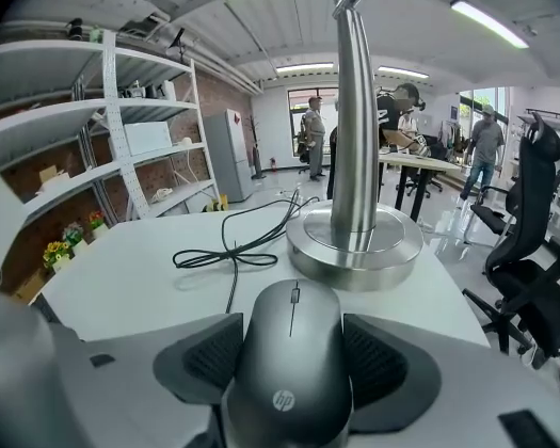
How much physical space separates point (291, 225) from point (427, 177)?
1.555 m

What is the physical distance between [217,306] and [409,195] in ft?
10.684

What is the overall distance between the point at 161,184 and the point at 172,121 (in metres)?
0.825

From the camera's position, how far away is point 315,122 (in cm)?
296.0

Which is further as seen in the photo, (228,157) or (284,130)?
(284,130)

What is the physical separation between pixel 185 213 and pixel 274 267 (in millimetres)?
2430

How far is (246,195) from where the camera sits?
9.694 feet

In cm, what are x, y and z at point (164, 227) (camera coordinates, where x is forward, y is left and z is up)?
(31.9, 25.3, -0.5)

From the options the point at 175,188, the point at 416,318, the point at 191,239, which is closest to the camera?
the point at 416,318

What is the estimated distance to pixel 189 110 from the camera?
4.823ft

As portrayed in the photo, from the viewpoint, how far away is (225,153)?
2489mm

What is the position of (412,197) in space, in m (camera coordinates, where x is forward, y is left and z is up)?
(2.269, -2.255, 0.490)

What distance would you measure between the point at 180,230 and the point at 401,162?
4.220ft

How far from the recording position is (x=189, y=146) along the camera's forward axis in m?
1.453

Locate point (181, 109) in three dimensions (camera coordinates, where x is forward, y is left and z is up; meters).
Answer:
(1.403, 1.044, 1.219)

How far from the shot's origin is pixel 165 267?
19.0 centimetres

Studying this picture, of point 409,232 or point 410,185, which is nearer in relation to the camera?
point 409,232

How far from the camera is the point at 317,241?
149 mm

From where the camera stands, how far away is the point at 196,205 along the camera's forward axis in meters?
2.398

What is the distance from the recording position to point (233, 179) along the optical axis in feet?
8.829

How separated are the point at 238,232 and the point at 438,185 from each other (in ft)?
14.093

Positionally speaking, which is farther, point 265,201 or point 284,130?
point 284,130

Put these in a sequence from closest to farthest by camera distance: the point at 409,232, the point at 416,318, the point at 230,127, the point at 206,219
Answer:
the point at 416,318, the point at 409,232, the point at 206,219, the point at 230,127
